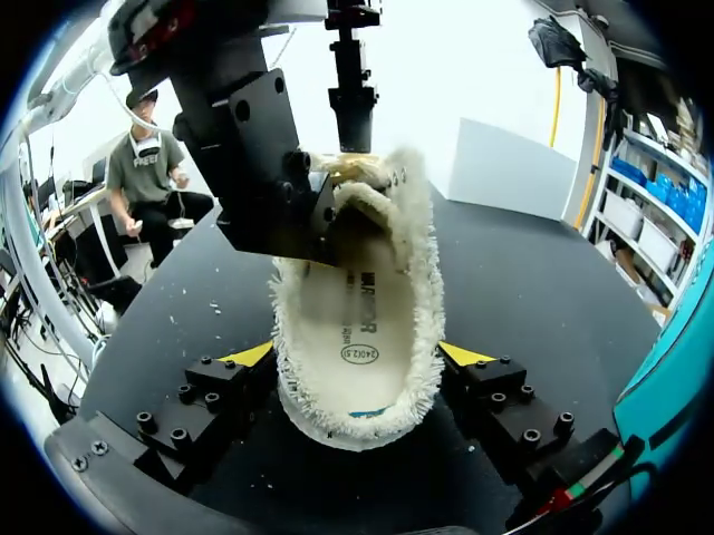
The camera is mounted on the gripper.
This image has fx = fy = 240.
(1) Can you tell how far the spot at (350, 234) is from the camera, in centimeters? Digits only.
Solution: 15.5
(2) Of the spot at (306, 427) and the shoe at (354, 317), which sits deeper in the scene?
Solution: shoe at (354, 317)
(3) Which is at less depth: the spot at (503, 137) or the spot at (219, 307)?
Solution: spot at (219, 307)
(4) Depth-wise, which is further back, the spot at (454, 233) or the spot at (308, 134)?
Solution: spot at (308, 134)
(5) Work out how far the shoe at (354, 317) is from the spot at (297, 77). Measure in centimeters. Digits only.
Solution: 161.5
